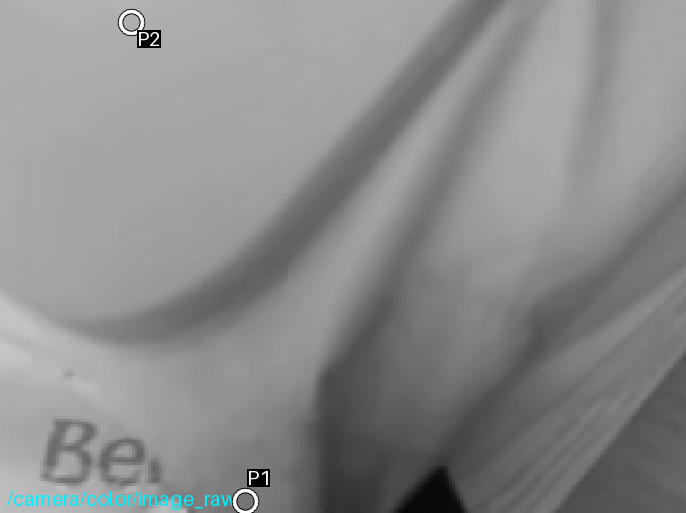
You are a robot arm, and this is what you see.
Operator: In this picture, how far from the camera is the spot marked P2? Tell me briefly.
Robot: 4.1 in from the camera.
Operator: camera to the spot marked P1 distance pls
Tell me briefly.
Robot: Roughly 3.6 in from the viewpoint.
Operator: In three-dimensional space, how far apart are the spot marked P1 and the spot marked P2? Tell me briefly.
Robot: Best guess: 1.9 in.
